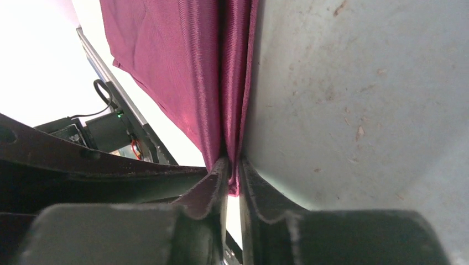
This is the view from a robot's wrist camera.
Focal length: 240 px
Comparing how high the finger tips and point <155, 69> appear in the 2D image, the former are lower.
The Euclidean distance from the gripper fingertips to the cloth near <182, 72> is 7.1 centimeters.
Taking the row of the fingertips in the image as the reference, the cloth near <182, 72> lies above it.
